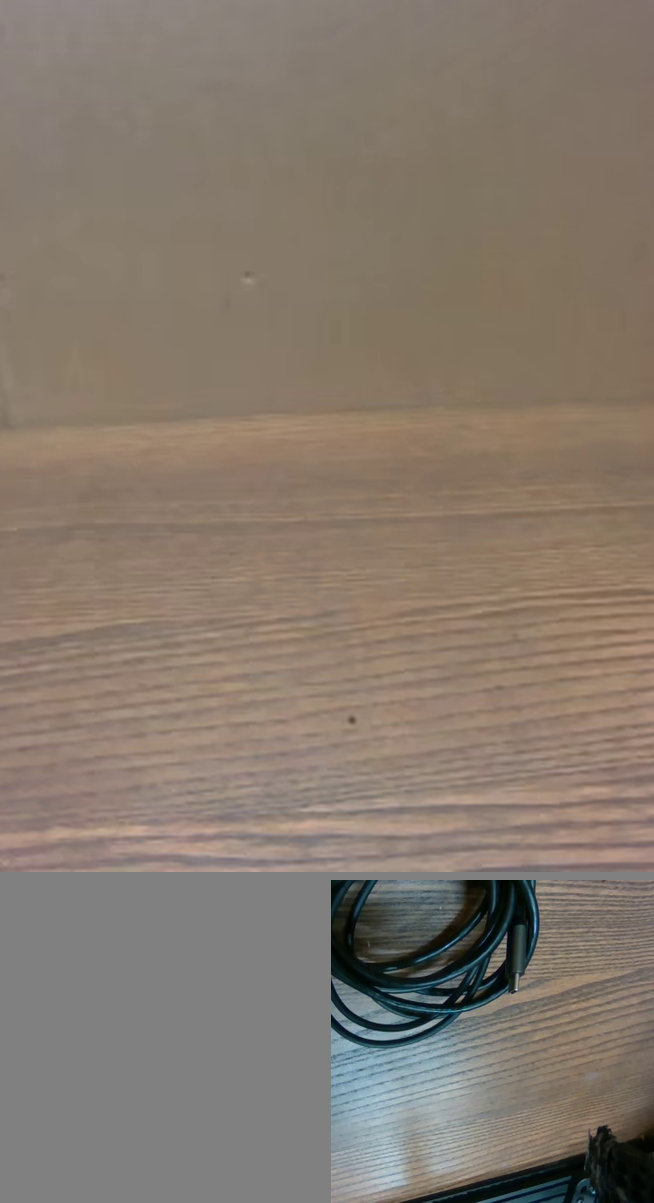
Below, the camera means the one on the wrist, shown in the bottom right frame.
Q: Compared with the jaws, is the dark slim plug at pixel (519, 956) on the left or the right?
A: right
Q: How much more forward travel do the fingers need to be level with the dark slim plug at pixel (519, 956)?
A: approx. 5.6 cm
